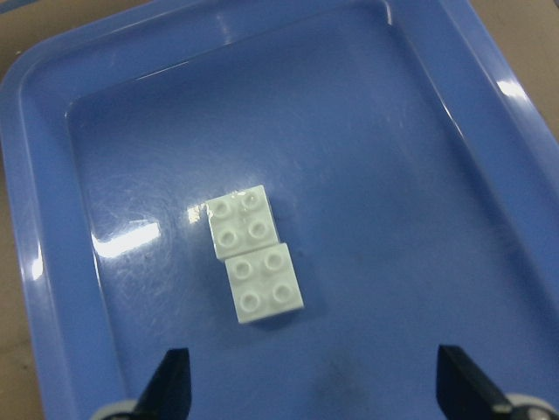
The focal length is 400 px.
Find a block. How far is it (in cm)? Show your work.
Pixel: (263, 280)
Edge pixels: (254, 251), (271, 315)
Size in the image = sqrt((271 - 254)^2 + (315 - 251)^2) = 66 px
Actual size ≈ 3.2 cm
Depth = focal length * actual size / size in the image = 400 * 3.2 / 66 = 19.4 cm
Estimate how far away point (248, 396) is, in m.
0.198
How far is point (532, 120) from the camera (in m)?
0.192
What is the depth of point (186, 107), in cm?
25.1
